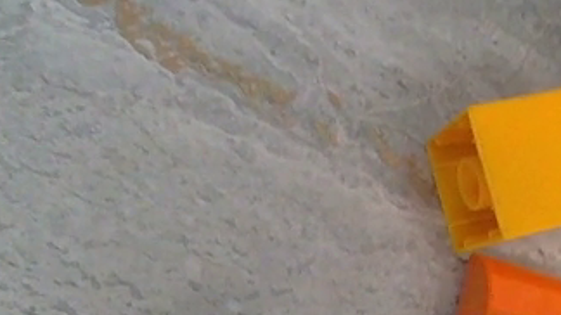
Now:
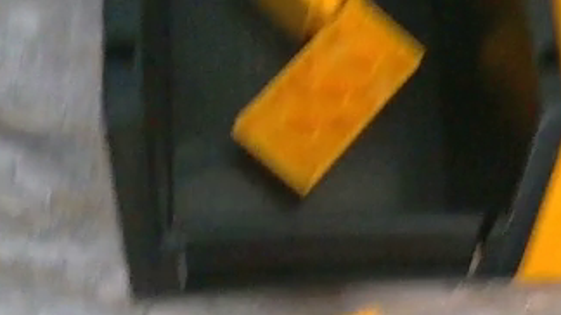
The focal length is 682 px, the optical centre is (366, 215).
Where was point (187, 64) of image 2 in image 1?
out of view
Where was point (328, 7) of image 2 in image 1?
out of view
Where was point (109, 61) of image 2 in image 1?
out of view
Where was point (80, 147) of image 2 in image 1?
out of view
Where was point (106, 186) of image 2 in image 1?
out of view
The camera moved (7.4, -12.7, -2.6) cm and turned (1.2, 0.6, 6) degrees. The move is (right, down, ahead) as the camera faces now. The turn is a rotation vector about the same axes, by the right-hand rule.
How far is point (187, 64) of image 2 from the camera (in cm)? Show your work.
Same point in image 1: out of view, so can't triangulate
Depth by eye ≈ 24.1 cm
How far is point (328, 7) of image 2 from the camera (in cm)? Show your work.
Same point in image 1: out of view, so can't triangulate
Depth by eye ≈ 22.9 cm
